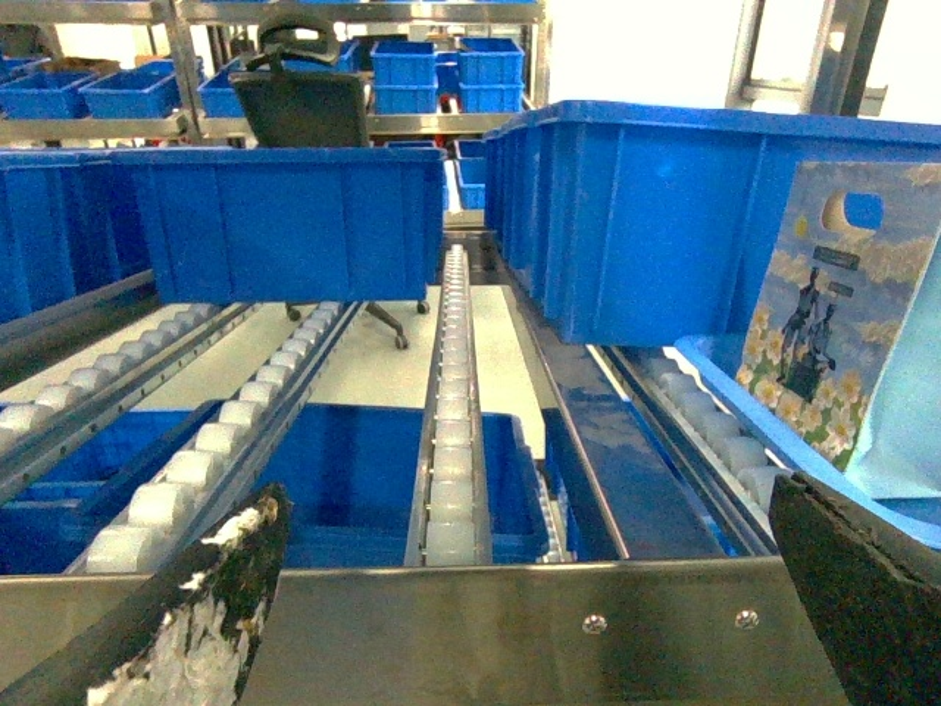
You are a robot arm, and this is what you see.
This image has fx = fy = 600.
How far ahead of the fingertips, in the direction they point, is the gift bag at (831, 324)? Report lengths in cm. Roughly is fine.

I'd say 19 cm.

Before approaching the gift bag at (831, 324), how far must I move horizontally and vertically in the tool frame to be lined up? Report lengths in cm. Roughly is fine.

Move the gripper 17 cm to the right and 6 cm down.

